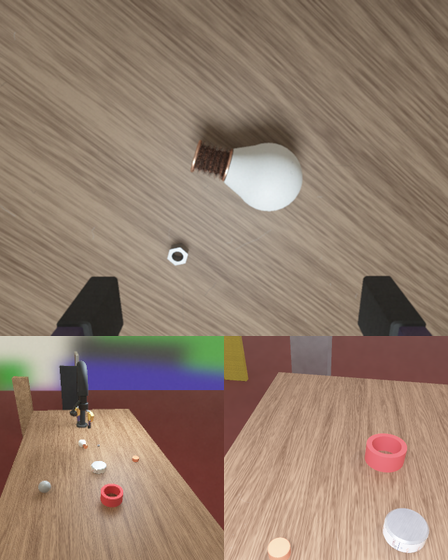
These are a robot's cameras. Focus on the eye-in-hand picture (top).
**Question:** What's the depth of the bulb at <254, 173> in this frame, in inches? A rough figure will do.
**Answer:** around 8 inches

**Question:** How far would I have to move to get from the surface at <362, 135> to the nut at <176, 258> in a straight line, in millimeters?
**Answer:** around 191 millimeters

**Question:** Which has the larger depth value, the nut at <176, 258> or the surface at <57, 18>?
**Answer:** the nut at <176, 258>

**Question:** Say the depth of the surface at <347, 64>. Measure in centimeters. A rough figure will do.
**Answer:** around 23 centimeters

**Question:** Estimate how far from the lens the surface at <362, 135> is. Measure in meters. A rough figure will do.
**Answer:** around 0.25 meters

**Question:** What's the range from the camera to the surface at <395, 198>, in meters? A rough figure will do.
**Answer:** around 0.26 meters

